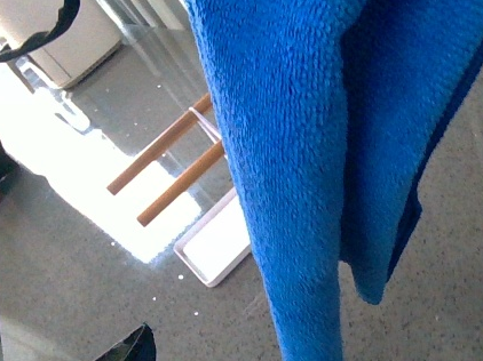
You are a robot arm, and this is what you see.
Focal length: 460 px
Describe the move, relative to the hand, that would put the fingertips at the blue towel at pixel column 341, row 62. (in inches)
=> right by 0.1; up by 2.1; forward by 1.0
